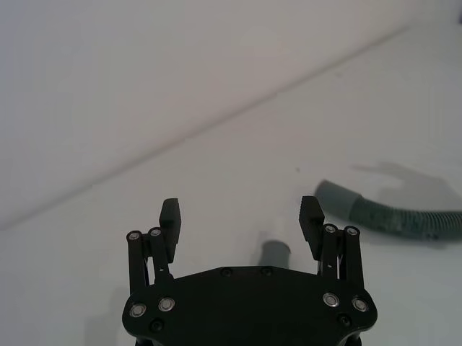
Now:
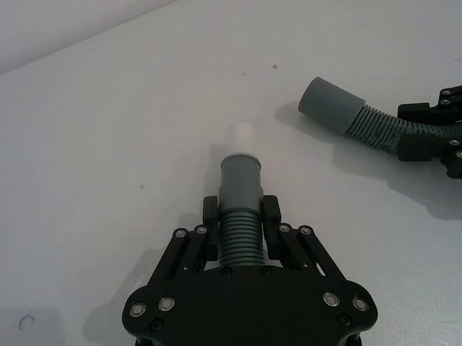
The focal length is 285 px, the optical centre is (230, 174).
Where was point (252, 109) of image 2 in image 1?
[277, 207]
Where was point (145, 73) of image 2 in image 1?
[200, 182]
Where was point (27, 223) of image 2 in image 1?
[120, 291]
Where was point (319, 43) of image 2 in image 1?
[334, 149]
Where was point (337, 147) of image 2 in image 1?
hidden
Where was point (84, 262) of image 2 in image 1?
hidden
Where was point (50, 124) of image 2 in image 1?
[136, 221]
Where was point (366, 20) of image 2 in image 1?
[377, 126]
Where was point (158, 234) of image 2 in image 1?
hidden
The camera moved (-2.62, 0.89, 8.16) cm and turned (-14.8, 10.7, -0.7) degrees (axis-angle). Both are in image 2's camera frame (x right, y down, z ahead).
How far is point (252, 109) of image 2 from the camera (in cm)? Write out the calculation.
In image 1: (277, 207)
Lens distortion: small
Without the rotation = (277, 207) rotated by (14.8, -10.7, 0.7) degrees = (223, 133)
Disparity in x = 223 − 252 = -29 px
Pixels from centre = 223 − 230 = -7 px
Depth = (focal length × move right − pixels from centre × move ahead) / disparity = (285 × (-2.62) − (-7) × 8.16) / (-29) = (-746.7 − (-57.12)) / (-29) = -689.58 / (-29) = 23.8 cm
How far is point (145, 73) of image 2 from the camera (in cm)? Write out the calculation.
In image 1: (200, 182)
Lens distortion: small
Without the rotation = (200, 182) rotated by (14.8, -10.7, 0.7) degrees = (143, 105)
Disparity in y = 105 − 73 = 32 px
Pixels from centre = 105 − 174 = -69 px
Depth = (focal length × move down − pixels from centre × move ahead) / disparity = (285 × 0.89 − (-69) × 8.16) / 32 = (253.65 − (-563.04)) / 32 = 816.69 / 32 = 25.5 cm
